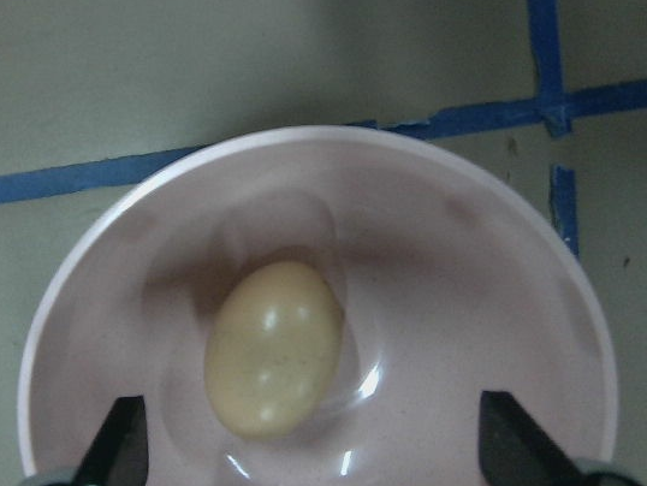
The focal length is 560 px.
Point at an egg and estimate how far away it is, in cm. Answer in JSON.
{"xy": [274, 343], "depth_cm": 17.6}
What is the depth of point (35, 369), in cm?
13.7
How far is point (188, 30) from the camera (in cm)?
19.1
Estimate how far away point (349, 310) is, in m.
0.200
